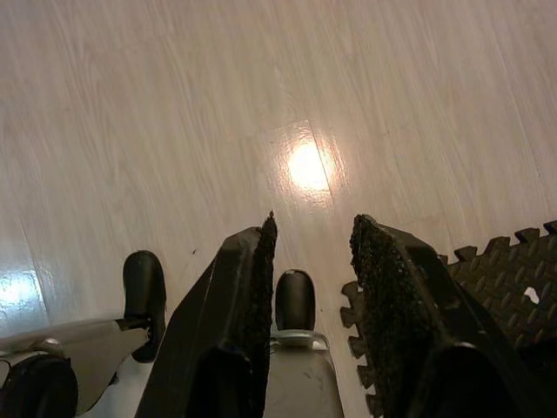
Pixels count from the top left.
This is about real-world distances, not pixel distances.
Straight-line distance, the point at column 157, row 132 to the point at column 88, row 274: 11.2 inches.
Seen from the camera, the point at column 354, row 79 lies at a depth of 25.2 inches.
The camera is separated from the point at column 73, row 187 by 25.0 inches.
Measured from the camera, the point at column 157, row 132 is 25.0 inches away.
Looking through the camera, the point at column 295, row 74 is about 25.2 inches away.
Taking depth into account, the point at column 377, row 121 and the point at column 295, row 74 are 6.7 inches apart.
